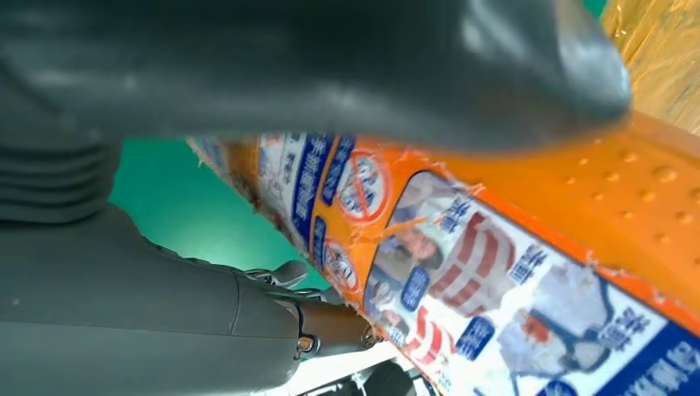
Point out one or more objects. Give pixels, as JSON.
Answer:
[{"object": "label", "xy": [462, 273]}]

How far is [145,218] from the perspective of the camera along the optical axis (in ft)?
1.139

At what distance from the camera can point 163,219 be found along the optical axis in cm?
35.4
